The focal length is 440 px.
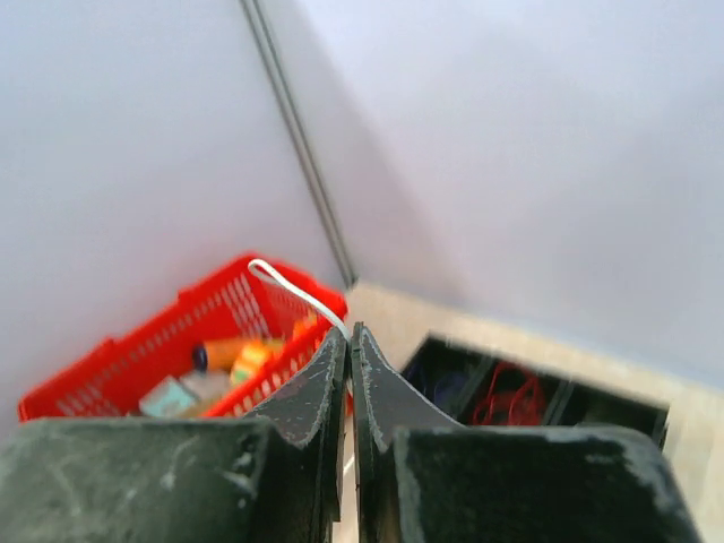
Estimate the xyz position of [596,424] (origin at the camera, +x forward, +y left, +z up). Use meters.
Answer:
(0.646, -0.346, -0.220)

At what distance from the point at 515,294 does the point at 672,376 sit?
271 millimetres

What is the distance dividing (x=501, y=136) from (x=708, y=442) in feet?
1.668

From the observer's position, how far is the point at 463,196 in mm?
772

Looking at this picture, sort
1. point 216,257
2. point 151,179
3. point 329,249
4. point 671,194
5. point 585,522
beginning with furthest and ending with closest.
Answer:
point 329,249
point 216,257
point 151,179
point 671,194
point 585,522

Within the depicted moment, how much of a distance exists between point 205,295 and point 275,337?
18.0 centimetres

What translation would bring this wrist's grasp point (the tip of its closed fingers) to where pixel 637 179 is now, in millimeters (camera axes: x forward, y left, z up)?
(417, -359, 144)

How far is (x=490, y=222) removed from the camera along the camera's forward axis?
765mm

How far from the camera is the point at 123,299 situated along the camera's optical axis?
0.764m

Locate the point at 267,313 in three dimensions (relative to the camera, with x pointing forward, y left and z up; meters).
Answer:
(0.910, 0.193, -0.079)

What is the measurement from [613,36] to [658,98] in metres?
0.088

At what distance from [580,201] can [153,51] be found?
0.706 meters

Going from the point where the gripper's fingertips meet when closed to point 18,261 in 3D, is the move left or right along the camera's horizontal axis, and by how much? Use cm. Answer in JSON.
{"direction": "left", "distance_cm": 50.1}

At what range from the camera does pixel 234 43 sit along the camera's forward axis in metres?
0.804

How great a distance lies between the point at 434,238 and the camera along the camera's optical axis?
879 mm

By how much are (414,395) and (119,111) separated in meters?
0.776

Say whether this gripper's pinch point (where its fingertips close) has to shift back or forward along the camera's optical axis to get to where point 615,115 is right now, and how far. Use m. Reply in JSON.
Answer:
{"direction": "forward", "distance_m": 0.392}

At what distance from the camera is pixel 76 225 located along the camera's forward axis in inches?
27.05

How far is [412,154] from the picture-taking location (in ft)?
2.601

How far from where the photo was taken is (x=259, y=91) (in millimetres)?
863

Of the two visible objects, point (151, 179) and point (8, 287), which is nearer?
point (8, 287)

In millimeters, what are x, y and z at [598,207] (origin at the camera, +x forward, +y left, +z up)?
(622, -335, 96)

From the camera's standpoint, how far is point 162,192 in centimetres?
77.2

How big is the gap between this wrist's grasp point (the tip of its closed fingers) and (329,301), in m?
0.528

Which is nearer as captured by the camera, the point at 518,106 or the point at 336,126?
the point at 518,106

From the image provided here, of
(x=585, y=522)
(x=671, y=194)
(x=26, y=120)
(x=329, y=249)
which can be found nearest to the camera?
(x=585, y=522)

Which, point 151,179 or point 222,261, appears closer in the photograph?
point 151,179
